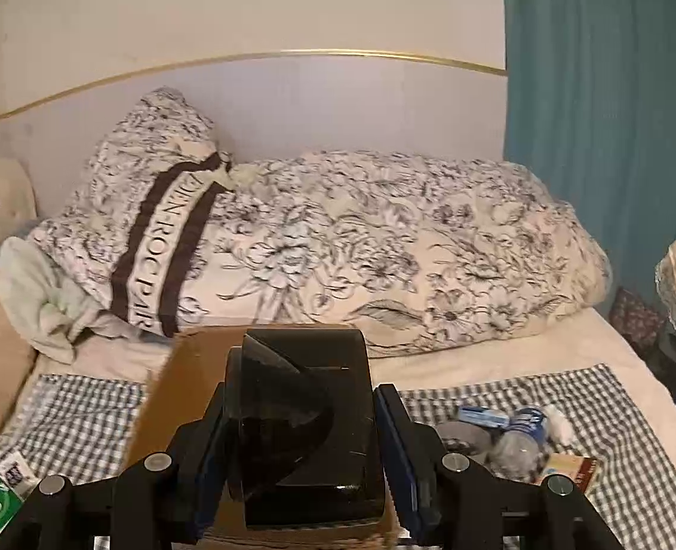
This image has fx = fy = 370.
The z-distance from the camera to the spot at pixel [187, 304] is 21.1 inches.
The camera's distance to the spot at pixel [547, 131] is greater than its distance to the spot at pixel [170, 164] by 21.8 inches.
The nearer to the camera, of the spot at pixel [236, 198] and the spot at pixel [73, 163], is the spot at pixel [236, 198].
